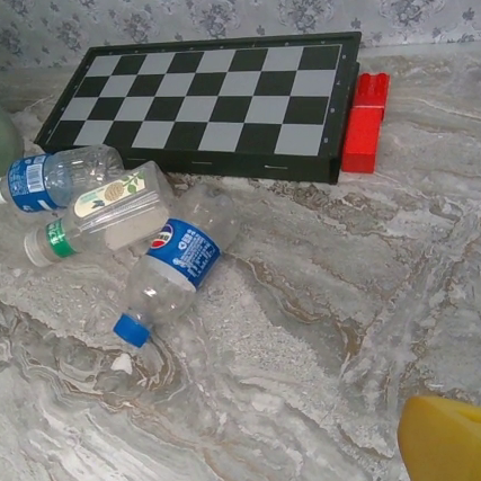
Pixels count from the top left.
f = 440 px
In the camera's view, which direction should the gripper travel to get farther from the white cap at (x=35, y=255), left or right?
right

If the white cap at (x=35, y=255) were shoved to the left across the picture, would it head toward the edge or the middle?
the edge

